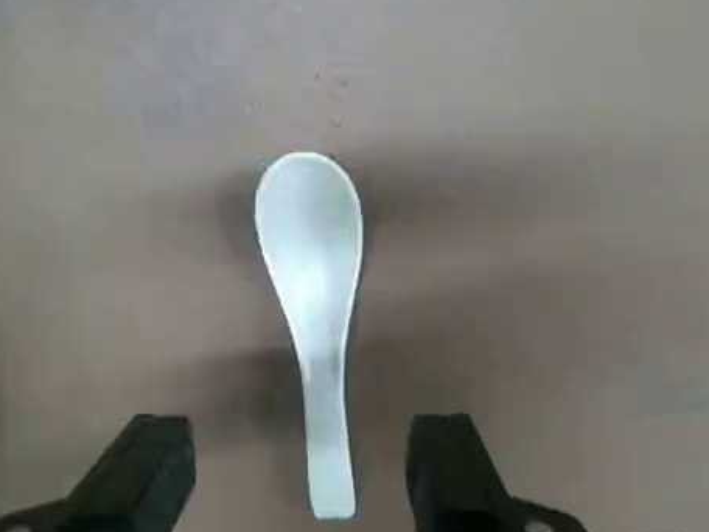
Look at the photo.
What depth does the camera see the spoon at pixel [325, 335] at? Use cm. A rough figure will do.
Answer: approx. 22cm
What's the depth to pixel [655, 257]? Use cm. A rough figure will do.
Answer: approx. 22cm
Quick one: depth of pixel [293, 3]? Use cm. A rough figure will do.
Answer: approx. 20cm
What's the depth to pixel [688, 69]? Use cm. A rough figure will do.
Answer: approx. 20cm
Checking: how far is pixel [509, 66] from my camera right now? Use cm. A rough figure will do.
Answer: approx. 20cm
